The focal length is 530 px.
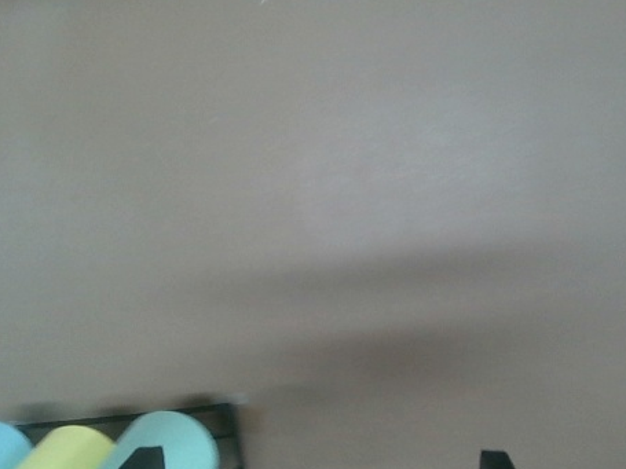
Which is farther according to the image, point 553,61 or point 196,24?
point 196,24

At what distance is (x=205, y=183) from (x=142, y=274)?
0.10 metres

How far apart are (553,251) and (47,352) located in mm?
476

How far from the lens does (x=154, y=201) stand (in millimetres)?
496

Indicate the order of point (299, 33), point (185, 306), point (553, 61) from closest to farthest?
1. point (553, 61)
2. point (299, 33)
3. point (185, 306)

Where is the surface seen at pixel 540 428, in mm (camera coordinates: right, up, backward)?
(201, -172, -445)

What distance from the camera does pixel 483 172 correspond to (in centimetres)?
44.3

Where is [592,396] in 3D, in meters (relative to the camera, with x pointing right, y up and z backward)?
(0.244, -0.142, -0.435)

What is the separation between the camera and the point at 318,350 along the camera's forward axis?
18.79 inches

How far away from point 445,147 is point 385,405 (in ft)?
0.77

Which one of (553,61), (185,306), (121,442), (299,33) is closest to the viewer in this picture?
(121,442)

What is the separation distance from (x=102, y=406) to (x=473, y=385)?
35.1 cm

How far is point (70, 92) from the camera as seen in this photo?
0.51 meters

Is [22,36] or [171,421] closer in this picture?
[171,421]

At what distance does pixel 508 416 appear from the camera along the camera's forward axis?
1.475 feet

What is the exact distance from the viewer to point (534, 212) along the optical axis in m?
0.44

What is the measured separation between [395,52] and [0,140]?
367 millimetres

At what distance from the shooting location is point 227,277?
1.603 feet

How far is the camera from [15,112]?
51.5 centimetres

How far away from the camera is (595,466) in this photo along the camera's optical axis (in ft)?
1.44

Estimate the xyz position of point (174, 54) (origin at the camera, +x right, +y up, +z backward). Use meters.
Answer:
(-0.119, 0.156, -0.485)

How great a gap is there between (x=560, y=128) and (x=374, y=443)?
320 millimetres

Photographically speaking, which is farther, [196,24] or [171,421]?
[196,24]
